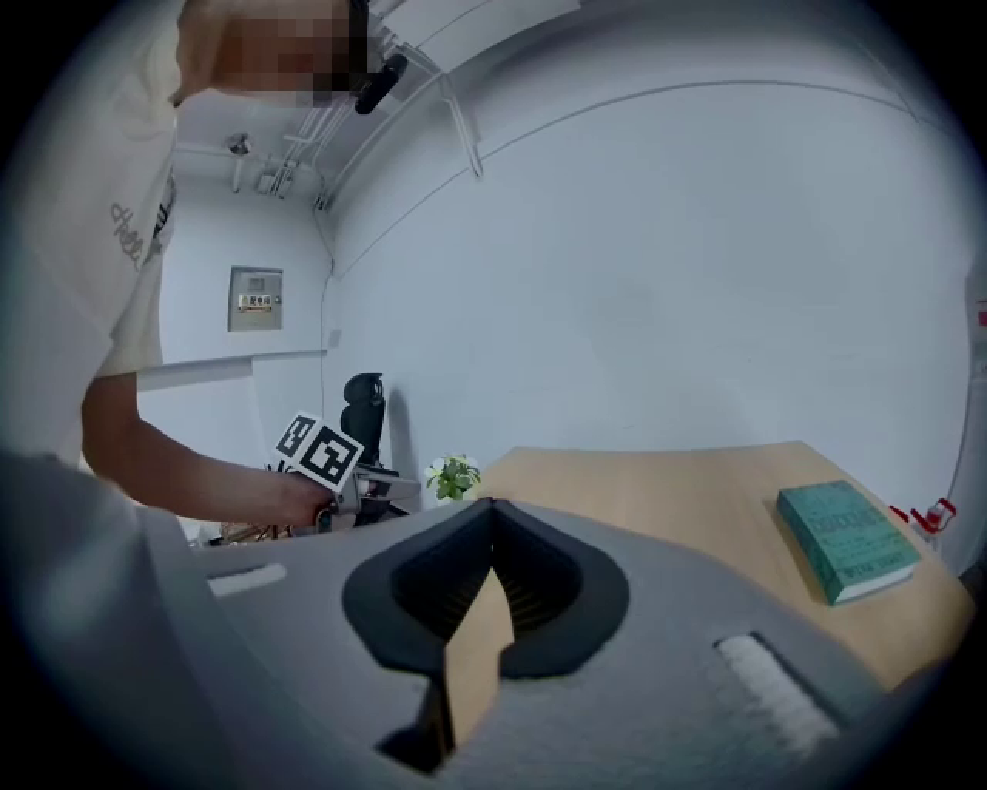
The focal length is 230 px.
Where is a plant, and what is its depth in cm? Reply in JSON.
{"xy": [454, 476], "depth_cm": 45.8}
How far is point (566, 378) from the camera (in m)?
0.80
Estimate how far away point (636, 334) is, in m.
0.65
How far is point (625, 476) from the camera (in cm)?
52.6
